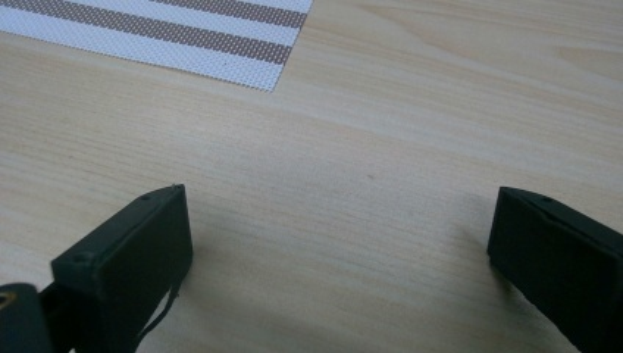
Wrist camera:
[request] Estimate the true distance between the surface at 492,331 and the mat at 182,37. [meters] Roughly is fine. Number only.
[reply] 0.16
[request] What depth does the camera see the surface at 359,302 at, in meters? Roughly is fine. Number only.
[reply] 0.09
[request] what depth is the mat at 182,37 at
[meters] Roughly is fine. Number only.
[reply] 0.14
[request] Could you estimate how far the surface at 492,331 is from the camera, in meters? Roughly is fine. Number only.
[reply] 0.09
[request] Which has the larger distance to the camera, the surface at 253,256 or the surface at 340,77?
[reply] surface at 340,77
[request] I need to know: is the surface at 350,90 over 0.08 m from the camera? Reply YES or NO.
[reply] YES.
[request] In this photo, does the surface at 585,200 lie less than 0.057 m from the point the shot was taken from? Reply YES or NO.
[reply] NO.
